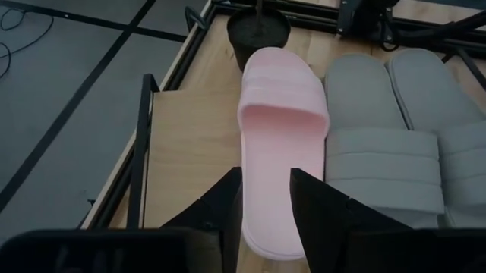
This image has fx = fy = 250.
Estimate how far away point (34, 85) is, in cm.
162.4
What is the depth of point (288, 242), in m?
0.217
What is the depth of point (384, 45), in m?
0.568
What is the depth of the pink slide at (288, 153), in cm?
25.6
